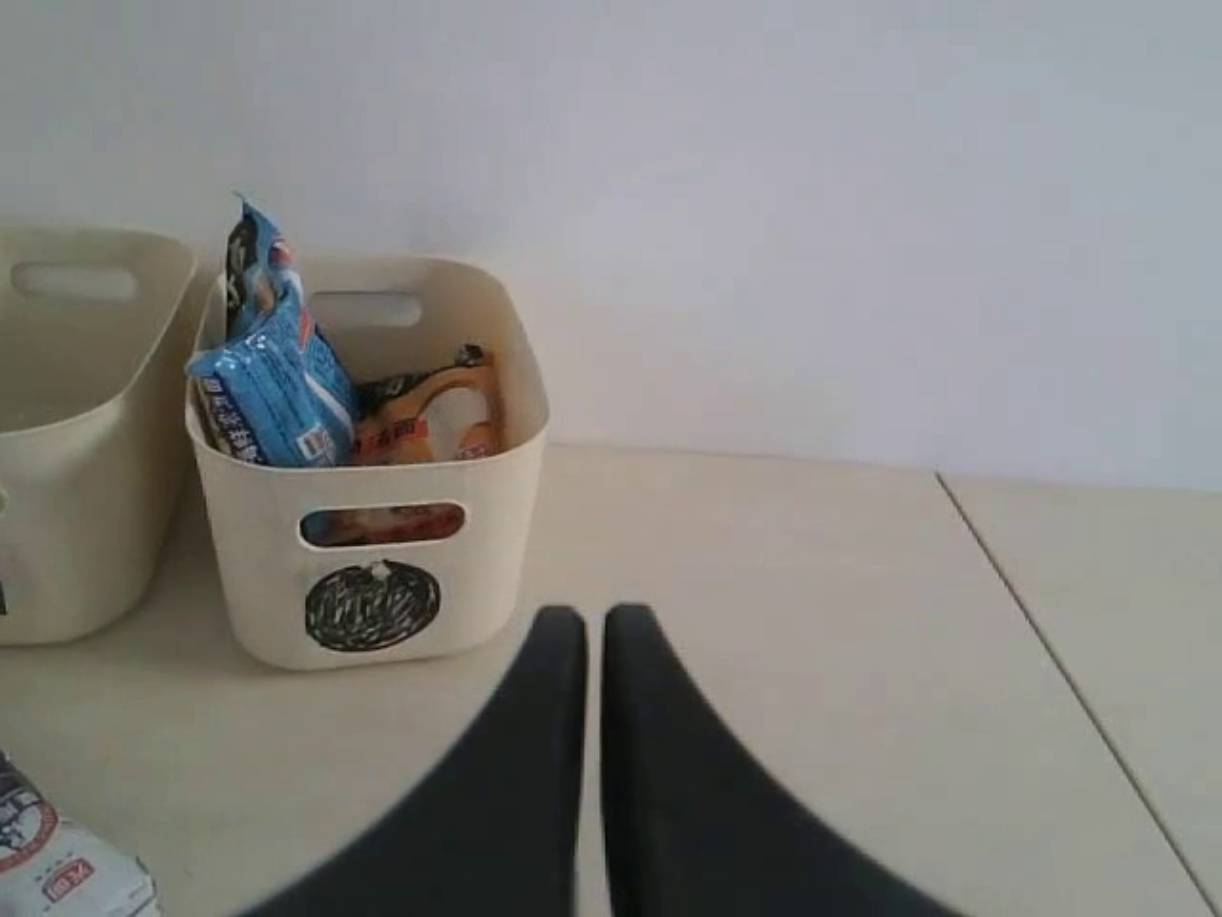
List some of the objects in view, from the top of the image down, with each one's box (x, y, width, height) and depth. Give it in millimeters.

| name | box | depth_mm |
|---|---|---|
| blue snack bag | [187, 201, 168, 267] | 477 |
| beige plastic bin | [0, 225, 199, 419] | 646 |
| beige plastic bin | [187, 258, 361, 411] | 469 |
| orange snack bag | [315, 344, 187, 202] | 581 |

